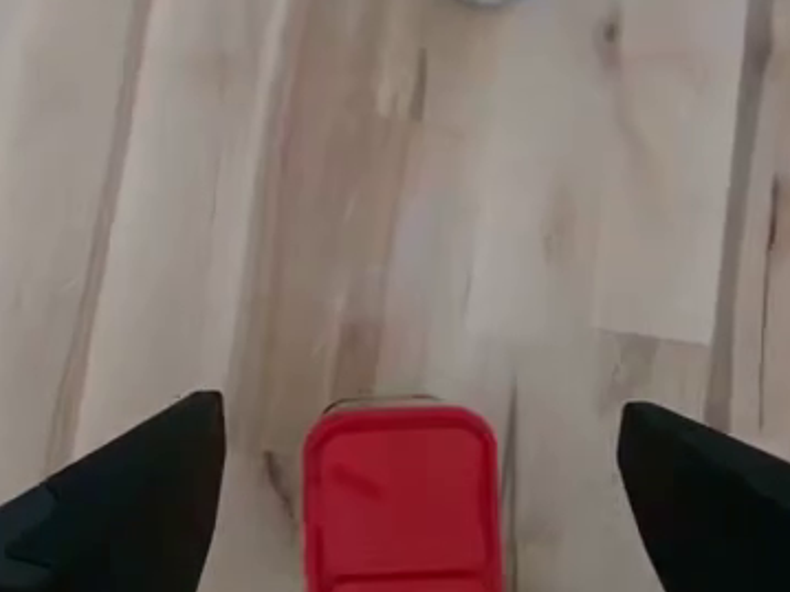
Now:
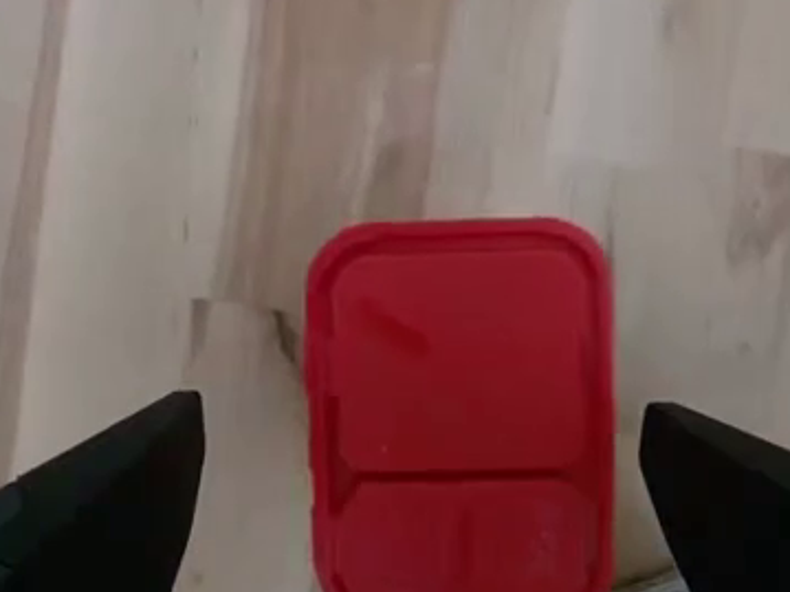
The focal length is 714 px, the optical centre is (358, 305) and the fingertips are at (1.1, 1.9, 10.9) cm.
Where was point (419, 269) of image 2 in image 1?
[375, 442]
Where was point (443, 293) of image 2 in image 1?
[391, 458]
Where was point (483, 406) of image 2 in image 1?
[418, 530]
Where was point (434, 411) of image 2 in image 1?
[386, 534]
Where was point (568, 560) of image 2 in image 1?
out of view
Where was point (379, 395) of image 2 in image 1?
[351, 525]
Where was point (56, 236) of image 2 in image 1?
[93, 403]
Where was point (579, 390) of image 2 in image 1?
[478, 519]
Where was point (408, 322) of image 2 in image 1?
[369, 478]
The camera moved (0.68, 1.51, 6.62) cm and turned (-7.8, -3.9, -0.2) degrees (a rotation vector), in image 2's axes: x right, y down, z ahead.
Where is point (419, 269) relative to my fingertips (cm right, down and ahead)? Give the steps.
Match in image 1: (375, 442)
Lens distortion: small
With the camera's turn undone = (375, 442) rotated by (7.8, 3.9, 0.2) degrees = (423, 344)
Shift in y = 344 - 269 = 75 px
Pixels from centre = 344 - 305 = 39 px
Depth = (focal length * move down - pixels from centre * move ahead) / shift = (714 * 1.51 - 39 * 6.62) / 75 = (1078.14 - 258.18) / 75 = 819.96 / 75 = 10.9 cm
Right of the camera = (x - centre x) * depth / focal length = (419 - 358) * 10.9 / 714 = 0.9 cm
Down from the camera = (y - centre y) * depth / focal length = (269 - 305) * 10.9 / 714 = -0.5 cm
Offset = (right, down, depth) - fingertips = (0.9, -0.5, 10.9) - (1.1, 1.9, 10.9) = (-0.2, -2.4, 0.0) cm
If I closed now, would that point be between the fingertips? no
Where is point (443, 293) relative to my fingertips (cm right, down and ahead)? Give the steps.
Match in image 1: (391, 458)
Lens distortion: small
With the camera's turn undone = (391, 458) rotated by (7.8, 3.9, 0.2) degrees = (439, 359)
Shift in y = 359 - 293 = 66 px
Pixels from centre = 359 - 305 = 54 px
Depth = (focal length * move down - pixels from centre * move ahead) / shift = (714 * 1.51 - 54 * 6.62) / 66 = (1078.14 - 357.48) / 66 = 720.66 / 66 = 10.9 cm
Right of the camera = (x - centre x) * depth / focal length = (443 - 358) * 10.9 / 714 = 1.3 cm
Down from the camera = (y - centre y) * depth / focal length = (293 - 305) * 10.9 / 714 = -0.2 cm
Offset = (right, down, depth) - fingertips = (1.3, -0.2, 10.9) - (1.1, 1.9, 10.9) = (0.2, -2.1, 0.0) cm
If I closed now, would that point be between the fingertips? no
